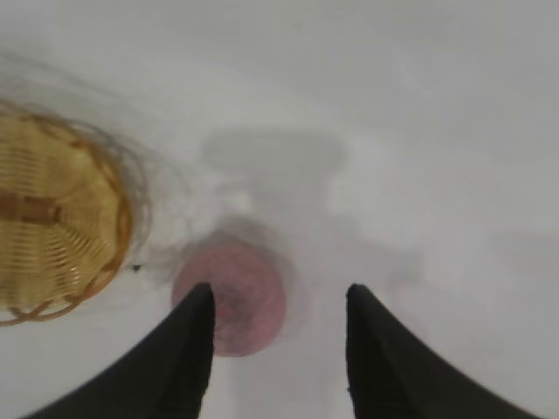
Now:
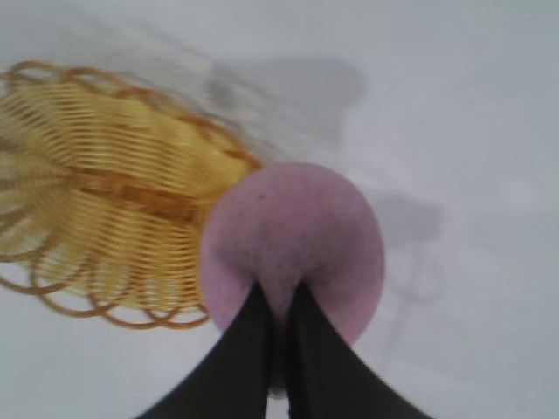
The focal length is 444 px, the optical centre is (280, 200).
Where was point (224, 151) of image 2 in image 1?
[71, 145]
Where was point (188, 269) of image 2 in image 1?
[58, 267]
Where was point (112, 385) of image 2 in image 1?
out of view
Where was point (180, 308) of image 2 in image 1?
[49, 304]
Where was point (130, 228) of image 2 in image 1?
[0, 236]
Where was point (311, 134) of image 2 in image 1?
[164, 128]
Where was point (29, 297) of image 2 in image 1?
out of view
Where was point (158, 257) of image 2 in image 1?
[29, 261]
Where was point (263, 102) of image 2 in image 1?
[116, 105]
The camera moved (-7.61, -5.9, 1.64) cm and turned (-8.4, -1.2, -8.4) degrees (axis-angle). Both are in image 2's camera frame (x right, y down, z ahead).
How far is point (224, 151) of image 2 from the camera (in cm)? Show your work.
Match in image 1: (71, 145)
Lens distortion: small
Corrected for the turn = (71, 145) rotated by (8.4, 1.2, 8.4) degrees = (91, 48)
Disparity in x = 91 - 224 = -133 px
Pixels from centre = 91 - 280 = -189 px
Depth = (focal length · move right - pixels from centre · move ahead) / disparity = (444 · (-7.61) - (-189) · 1.64) / (-133) = (-3378.84 - (-309.96)) / (-133) = -3068.88 / (-133) = 23.1 cm
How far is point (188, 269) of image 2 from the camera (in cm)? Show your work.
Match in image 1: (58, 267)
Lens distortion: small
Corrected for the turn = (58, 267) rotated by (8.4, 1.2, 8.4) degrees = (68, 169)
Disparity in x = 68 - 188 = -120 px
Pixels from centre = 68 - 280 = -212 px
Depth = (focal length · move right - pixels from centre · move ahead) / disparity = (444 · (-7.61) - (-212) · 1.64) / (-120) = (-3378.84 - (-347.68)) / (-120) = -3031.16 / (-120) = 25.3 cm
